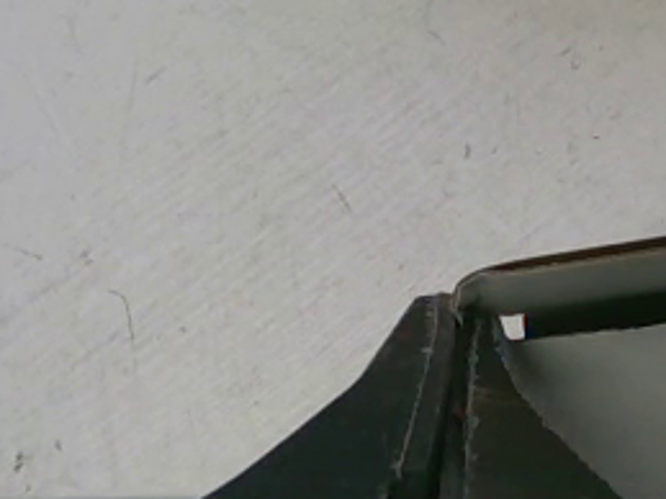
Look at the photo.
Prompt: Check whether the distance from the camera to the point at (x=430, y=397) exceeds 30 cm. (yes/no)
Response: No

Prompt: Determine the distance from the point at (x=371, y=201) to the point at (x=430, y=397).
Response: Roughly 16.5 cm in a straight line.

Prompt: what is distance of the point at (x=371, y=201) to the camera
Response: Its depth is about 26.9 cm.

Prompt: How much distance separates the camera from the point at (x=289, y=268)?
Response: It's 27.2 cm away.

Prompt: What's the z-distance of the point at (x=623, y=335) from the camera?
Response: It's roughly 13.9 cm from the lens.

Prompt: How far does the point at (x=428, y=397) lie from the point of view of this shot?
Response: That's 10.6 cm.

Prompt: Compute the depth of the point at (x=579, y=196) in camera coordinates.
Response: It's 24.4 cm away.

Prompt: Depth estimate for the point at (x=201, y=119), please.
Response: That's 30.4 cm.

